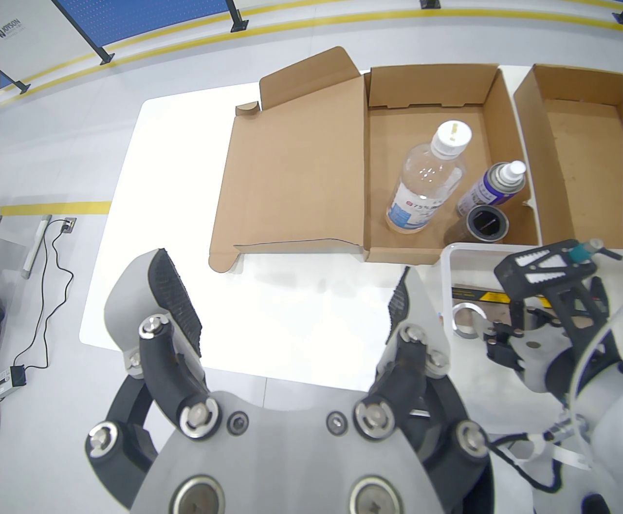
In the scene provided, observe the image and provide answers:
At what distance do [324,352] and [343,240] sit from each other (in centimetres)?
17.6

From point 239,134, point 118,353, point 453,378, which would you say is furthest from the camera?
point 118,353

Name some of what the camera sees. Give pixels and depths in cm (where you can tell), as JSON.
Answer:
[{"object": "black cylinder", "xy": [486, 224], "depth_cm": 29.5}, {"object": "clear bottle", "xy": [423, 191]}, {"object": "ring", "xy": [463, 316]}, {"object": "spray can", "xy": [492, 187], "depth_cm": 27.5}, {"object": "bin", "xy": [450, 252], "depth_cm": 26.6}]

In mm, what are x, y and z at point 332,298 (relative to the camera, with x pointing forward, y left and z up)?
(372, -60, -61)

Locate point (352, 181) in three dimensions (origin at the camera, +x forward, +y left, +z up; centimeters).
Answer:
(34.3, -8.5, 11.5)

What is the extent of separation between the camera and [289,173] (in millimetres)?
400

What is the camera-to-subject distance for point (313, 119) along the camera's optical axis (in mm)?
406

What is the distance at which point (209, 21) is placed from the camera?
194.2cm

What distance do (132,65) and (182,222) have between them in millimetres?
2583

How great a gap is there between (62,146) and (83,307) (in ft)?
5.02

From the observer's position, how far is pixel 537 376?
7.77 inches

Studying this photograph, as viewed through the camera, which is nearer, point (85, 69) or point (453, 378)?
point (453, 378)

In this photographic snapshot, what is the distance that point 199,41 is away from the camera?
73.52 inches

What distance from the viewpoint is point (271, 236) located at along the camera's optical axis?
1.257 feet

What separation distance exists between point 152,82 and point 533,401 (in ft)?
8.94

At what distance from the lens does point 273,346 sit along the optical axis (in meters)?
0.37

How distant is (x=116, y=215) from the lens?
0.50m

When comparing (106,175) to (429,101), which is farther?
(106,175)
